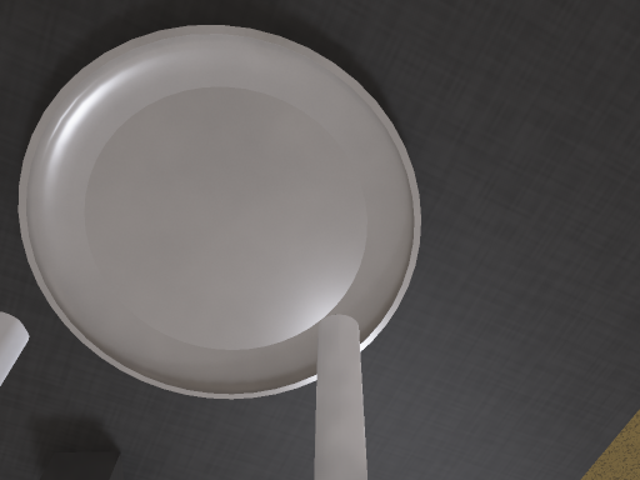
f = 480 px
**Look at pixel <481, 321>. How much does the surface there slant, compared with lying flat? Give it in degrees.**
0°

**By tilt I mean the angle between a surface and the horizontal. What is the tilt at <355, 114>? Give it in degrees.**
23°

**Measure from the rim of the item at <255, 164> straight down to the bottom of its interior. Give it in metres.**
0.010m

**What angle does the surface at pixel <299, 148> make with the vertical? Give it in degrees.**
90°

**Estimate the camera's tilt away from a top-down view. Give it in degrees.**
22°

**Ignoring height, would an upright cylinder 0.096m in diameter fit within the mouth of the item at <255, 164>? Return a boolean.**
true

